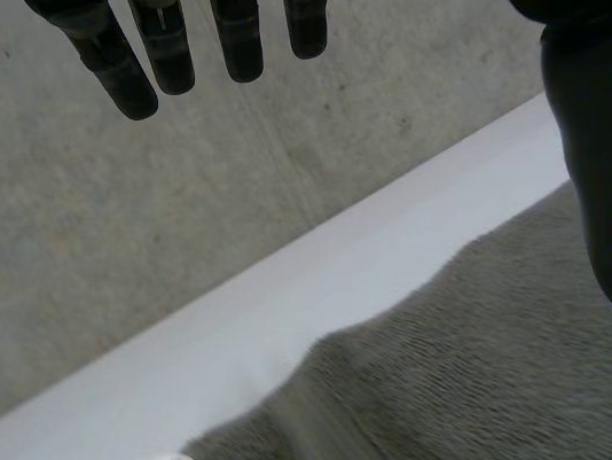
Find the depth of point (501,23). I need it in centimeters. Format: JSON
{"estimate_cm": 77.9}
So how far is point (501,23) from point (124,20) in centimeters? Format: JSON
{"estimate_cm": 61.9}
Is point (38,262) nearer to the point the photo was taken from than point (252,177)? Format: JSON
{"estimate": true}
